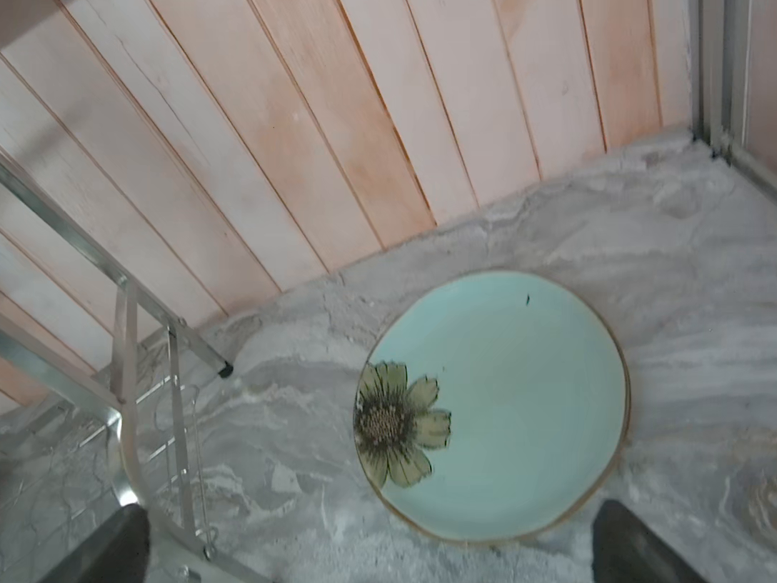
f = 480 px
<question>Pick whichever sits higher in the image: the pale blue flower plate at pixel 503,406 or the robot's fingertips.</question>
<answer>the pale blue flower plate at pixel 503,406</answer>
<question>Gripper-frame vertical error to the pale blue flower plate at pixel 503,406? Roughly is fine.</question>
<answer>down: 0.16m</answer>
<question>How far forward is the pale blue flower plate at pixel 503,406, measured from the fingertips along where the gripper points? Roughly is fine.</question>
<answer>approximately 0.21m</answer>
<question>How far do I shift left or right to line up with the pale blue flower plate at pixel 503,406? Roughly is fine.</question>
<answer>right: 0.09m</answer>
